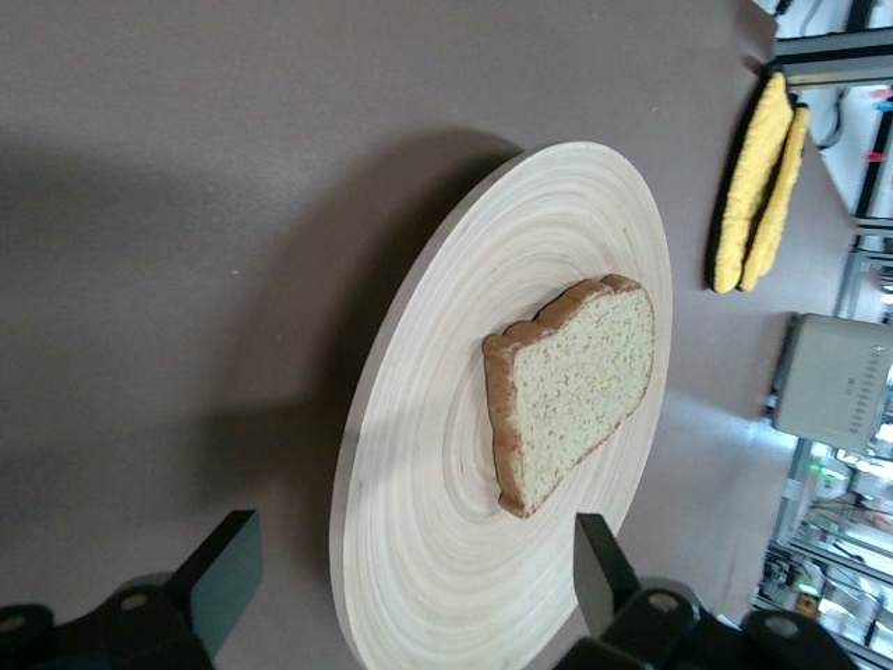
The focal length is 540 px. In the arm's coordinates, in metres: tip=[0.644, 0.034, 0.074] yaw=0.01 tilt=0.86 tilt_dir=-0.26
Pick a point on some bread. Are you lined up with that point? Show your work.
Bread: pixel (568, 370)
Spot straight below the gripper: (336, 497)
Offset right in the image ~ 0.171 m
Offset up in the image ~ -0.003 m
Image right, in the arm's axes = (cos(yaw), sin(yaw)) = (cos(0.01), sin(0.01)) = (1.000, 0.010)
Image up, in the arm's axes = (-sin(yaw), cos(yaw)) = (-0.010, 1.000)
Move = offset right * image right + offset up * image up = 0.171 * (1.000, 0.010) + (-0.003) * (-0.010, 1.000) = (0.171, -0.001) m
Target = tip + move = (0.644, 0.034) + (0.171, -0.001) = (0.815, 0.033) m
Length of the move = sqrt(0.171**2 + (-0.001)**2) = 0.171 m
Lined up (within 0.02 m)? 0.171 >= 0.02, so no
